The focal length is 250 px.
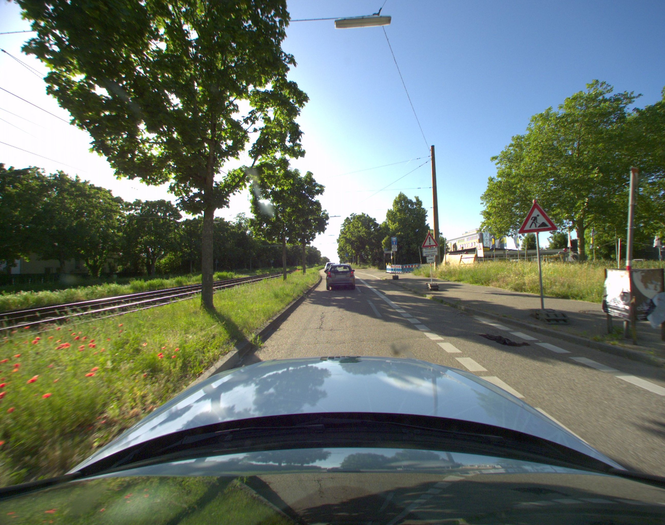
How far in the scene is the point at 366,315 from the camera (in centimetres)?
738

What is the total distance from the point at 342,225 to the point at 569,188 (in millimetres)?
44165

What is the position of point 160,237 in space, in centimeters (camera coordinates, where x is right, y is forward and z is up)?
(-2506, 3530, 325)

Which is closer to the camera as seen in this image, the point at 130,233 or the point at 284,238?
the point at 284,238

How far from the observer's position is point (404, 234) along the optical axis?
1646 inches

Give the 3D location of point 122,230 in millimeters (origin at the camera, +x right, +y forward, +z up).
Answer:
(-37430, 43433, 5294)

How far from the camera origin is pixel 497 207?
24.7 metres

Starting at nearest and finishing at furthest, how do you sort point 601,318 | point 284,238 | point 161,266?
1. point 601,318
2. point 284,238
3. point 161,266

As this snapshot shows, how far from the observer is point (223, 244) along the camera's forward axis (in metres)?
51.6

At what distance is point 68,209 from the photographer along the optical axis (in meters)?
25.6

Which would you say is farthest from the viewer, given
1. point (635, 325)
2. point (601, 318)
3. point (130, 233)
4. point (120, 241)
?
point (130, 233)

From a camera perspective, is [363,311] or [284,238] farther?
[284,238]

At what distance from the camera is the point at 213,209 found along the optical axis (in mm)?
7145

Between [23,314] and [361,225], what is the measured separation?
4472cm

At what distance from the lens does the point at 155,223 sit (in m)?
35.0

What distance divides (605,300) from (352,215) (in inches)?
2242

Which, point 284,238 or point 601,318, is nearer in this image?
point 601,318

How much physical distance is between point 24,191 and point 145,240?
473 inches

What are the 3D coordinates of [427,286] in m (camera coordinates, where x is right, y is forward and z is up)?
(4.66, 12.89, -1.31)

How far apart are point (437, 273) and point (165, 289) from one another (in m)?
19.9

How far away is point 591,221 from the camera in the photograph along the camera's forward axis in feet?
63.4

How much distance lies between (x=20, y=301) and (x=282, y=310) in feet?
36.5

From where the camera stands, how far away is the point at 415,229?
4279 cm
